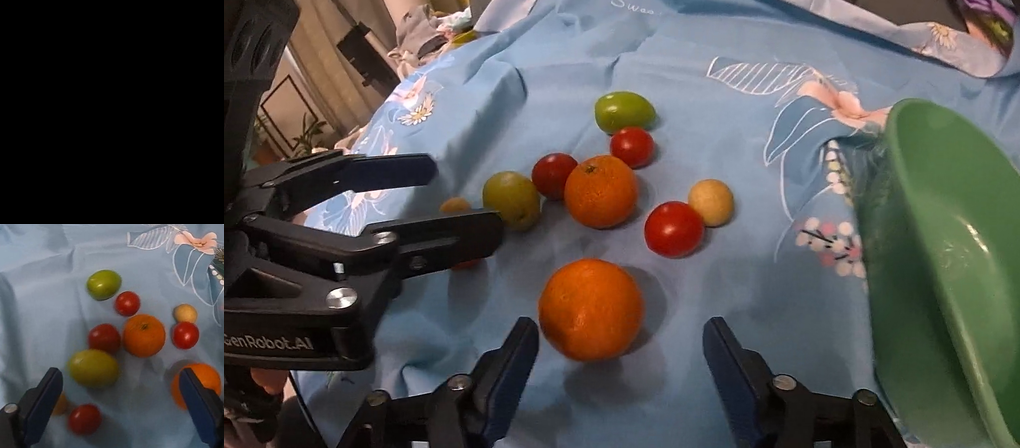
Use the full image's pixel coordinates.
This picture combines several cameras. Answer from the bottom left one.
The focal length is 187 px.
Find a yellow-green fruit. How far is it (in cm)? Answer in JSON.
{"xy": [92, 368], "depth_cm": 14.6}
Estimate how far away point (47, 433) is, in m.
0.130
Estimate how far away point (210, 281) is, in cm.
23.0
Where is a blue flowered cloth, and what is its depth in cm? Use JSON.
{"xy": [31, 244], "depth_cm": 22.5}
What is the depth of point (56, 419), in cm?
14.1
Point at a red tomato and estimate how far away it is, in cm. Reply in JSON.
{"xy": [84, 419], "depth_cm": 13.0}
